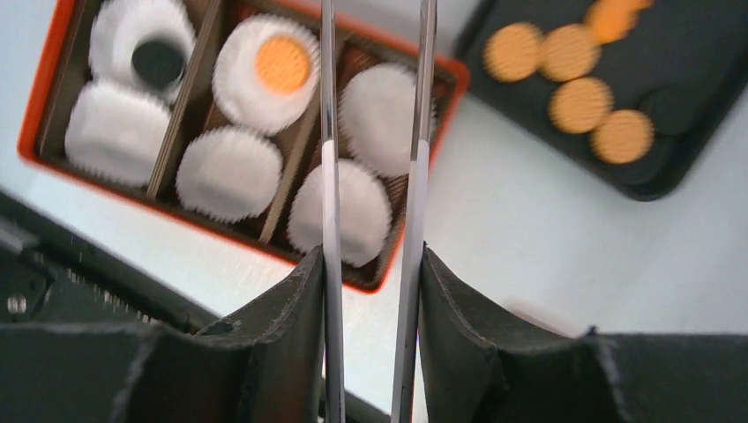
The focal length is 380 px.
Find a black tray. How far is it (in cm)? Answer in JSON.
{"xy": [684, 48], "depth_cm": 34.6}
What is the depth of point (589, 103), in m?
0.34
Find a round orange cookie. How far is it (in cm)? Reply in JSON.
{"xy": [624, 132], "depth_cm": 34.3}
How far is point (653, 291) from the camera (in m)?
0.37
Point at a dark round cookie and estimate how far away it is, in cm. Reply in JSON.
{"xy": [160, 61], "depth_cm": 33.9}
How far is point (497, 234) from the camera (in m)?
0.36
